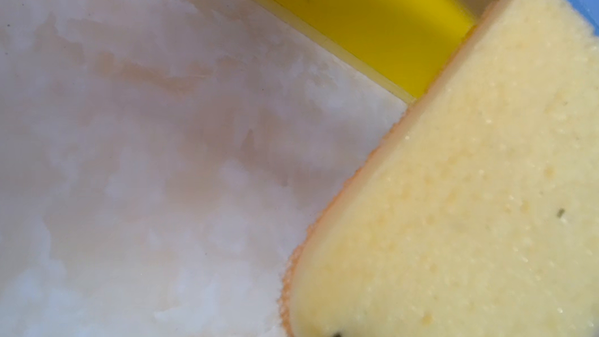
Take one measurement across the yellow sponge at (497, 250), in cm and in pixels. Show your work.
Physical size ≈ 6.6 cm
Edge pixels: (374, 151), (598, 332)
Apparent size = √((598 - 374)² + (332 - 151)²) = 288 px
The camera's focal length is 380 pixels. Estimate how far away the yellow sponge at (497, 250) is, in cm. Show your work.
Depth = focal length · physical size / apparent size = 380 · 6.6 / 288 = 8.7 cm
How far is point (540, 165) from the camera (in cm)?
9.1
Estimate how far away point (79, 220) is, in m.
0.18
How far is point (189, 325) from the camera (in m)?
0.20
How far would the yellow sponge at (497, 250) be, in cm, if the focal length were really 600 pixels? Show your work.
Depth = focal length · physical size / apparent size = 600 · 6.6 / 288 = 13.8 cm
